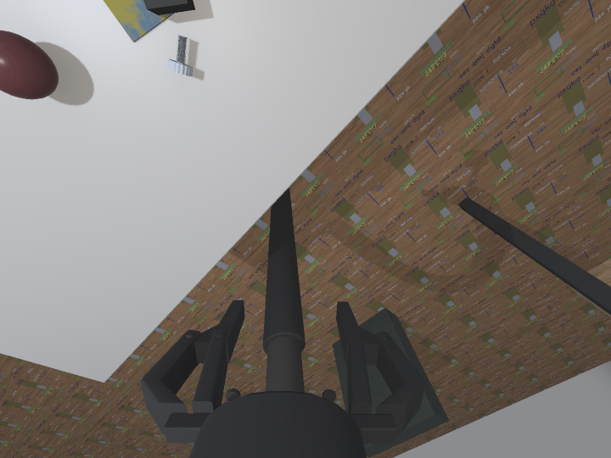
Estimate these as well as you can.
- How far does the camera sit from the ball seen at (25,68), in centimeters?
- 23.0 centimeters.
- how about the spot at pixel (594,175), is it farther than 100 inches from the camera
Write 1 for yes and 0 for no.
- 0
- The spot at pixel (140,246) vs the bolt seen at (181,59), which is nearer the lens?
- The bolt seen at (181,59).
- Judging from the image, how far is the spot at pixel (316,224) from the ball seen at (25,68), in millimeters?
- 1235 millimeters.
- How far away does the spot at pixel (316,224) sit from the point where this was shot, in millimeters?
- 1415 millimeters.
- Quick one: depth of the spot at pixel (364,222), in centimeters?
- 143.9 centimeters.
